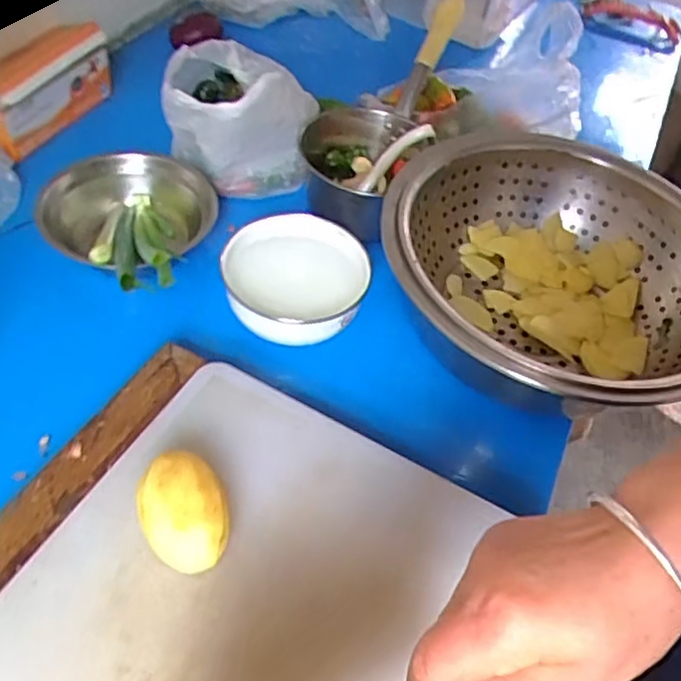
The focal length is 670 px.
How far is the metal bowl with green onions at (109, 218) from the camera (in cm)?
65.4
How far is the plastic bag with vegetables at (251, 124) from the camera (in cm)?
78.9
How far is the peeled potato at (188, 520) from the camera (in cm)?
44.8
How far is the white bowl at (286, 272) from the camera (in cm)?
65.4
